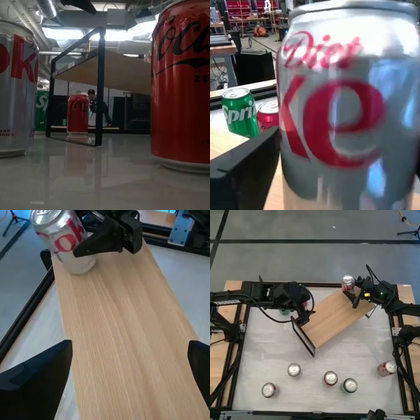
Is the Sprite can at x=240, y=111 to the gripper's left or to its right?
left
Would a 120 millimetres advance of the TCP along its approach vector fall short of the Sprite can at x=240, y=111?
Yes.
